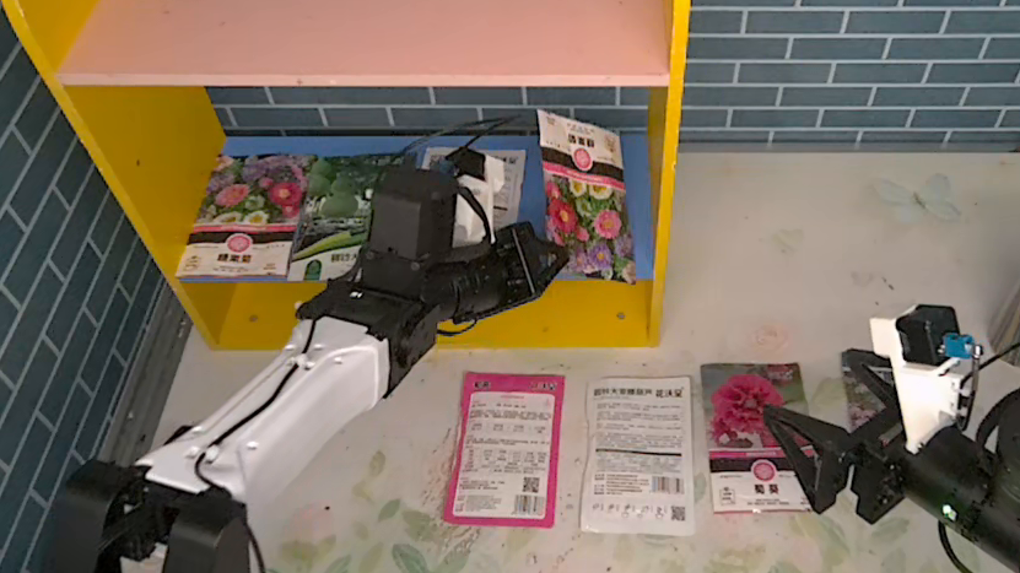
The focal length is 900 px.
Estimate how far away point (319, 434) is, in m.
0.56
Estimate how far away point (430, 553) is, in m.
0.88
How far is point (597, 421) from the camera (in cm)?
96.8
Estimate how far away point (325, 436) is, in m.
0.57
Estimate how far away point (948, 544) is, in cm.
62.5
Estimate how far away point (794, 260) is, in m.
1.12
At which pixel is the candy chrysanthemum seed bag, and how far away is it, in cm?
(247, 226), 96.1 cm
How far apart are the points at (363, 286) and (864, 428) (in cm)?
37.9
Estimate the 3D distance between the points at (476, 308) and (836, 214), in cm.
56.8
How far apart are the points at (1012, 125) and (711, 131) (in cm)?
41.7
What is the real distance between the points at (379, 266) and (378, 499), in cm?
34.2
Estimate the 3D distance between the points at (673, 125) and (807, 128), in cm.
53.9
